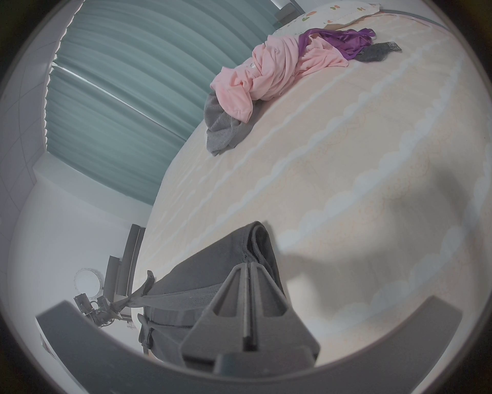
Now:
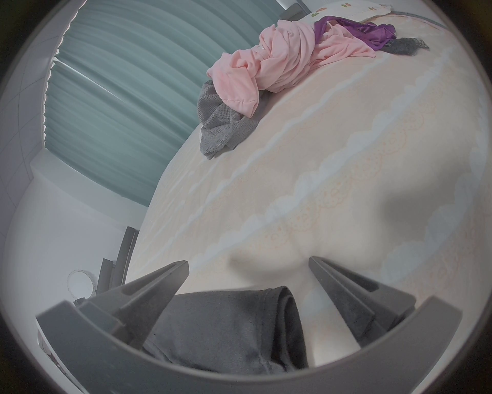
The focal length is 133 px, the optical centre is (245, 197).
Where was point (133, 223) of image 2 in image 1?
[138, 220]
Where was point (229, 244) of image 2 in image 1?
[232, 211]
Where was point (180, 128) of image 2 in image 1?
[181, 127]
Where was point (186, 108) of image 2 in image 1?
[187, 108]
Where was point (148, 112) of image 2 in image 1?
[150, 112]
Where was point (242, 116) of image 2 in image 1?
[240, 122]
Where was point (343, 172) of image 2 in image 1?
[300, 159]
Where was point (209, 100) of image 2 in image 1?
[214, 109]
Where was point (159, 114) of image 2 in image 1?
[161, 114]
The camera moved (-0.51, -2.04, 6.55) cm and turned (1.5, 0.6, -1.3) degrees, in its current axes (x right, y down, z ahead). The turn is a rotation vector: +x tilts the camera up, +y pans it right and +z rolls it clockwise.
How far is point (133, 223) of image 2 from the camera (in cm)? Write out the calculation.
Match in image 1: (138, 220)
Lens distortion: too large to triangulate
Estimated depth ~ 190.3 cm
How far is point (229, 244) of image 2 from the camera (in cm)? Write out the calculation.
Match in image 1: (232, 211)
Lens distortion: small
Without the rotation = (232, 211) rotated by (-1.5, -0.6, 1.3) degrees = (230, 214)
Disparity in y = 214 - 244 = -30 px
Pixels from centre = 214 - 197 = 17 px
Depth = (focal length * move down - pixels from centre * move ahead) / disparity = (133 * (-2.04) - 17 * 6.55) / (-30) = (-271.32 - 111.35) / (-30) = -382.67 / (-30) = 12.8 cm
